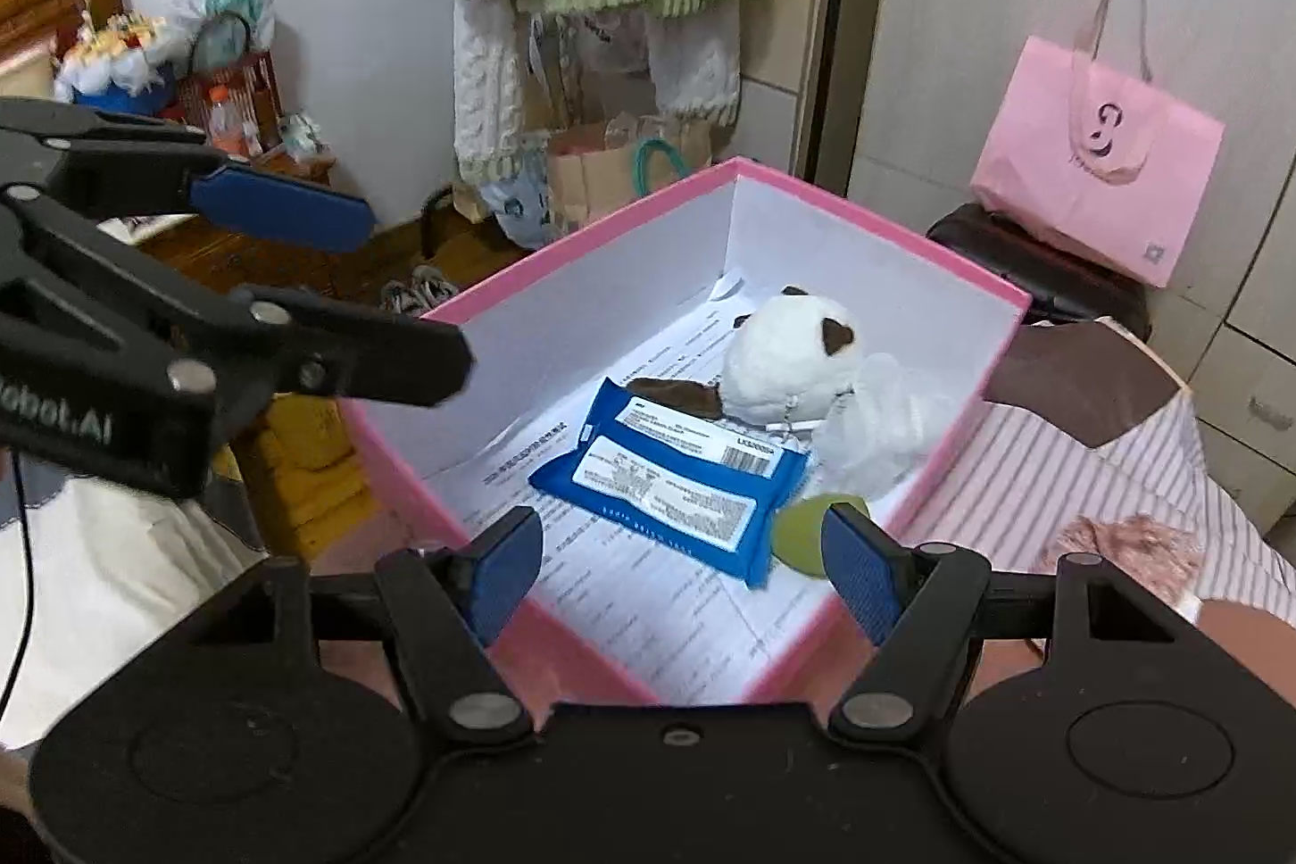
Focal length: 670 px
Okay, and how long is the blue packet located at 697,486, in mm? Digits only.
110

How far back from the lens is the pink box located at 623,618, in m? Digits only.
0.29

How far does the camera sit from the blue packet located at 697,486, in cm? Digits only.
33

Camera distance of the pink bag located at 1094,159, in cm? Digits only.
73

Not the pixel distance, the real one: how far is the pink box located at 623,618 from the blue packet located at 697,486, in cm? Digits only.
8

